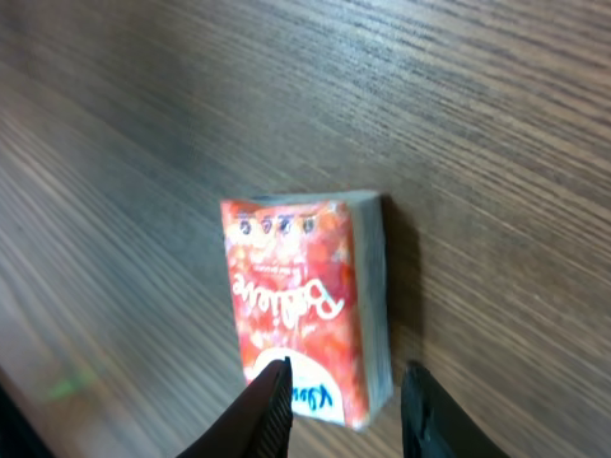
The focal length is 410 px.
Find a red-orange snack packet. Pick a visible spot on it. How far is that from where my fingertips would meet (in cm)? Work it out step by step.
Where the fingertips would meet: pixel (345, 379), depth: about 9.5 cm
Red-orange snack packet: pixel (303, 239), depth: about 12.1 cm
Forward = object depth - fingertip depth = 12.1 - 9.5 = 2.6 cm
Right of the fingertips: about -1.2 cm
Down from the fingertips: about -3.1 cm
Total distance = sqrt(forward^2 + right^2 + down^2) = sqrt(2.6^2 + (-1.2)^2 + (-3.1)^2) = 4.2 cm
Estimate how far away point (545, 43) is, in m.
0.11
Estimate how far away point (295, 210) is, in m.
0.12
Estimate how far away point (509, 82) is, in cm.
11.5
